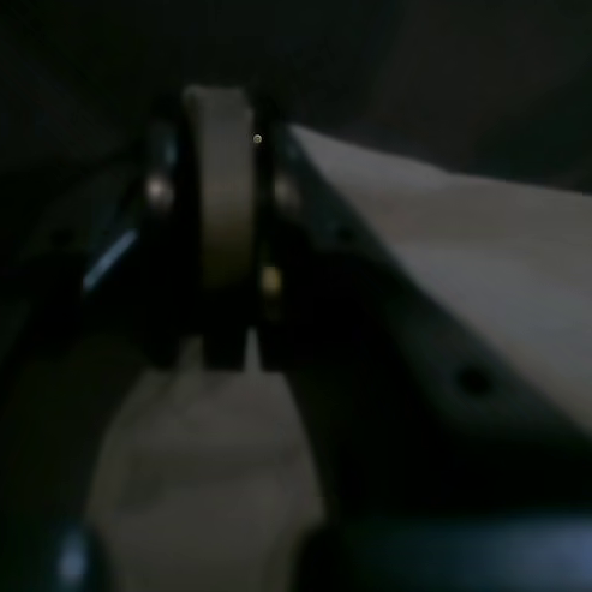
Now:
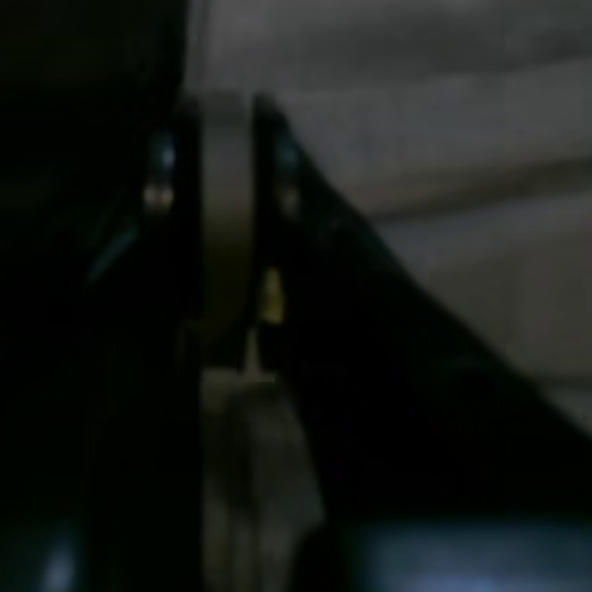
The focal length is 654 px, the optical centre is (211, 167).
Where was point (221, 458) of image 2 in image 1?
out of view
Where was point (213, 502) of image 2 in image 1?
out of view
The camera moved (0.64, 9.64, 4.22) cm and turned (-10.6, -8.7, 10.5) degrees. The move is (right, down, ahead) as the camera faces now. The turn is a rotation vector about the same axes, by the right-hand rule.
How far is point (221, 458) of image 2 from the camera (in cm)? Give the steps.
In image 1: out of view, so can't triangulate
Depth ≈ 16.3 cm
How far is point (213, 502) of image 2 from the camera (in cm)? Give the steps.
In image 1: out of view, so can't triangulate
Depth ≈ 16.4 cm
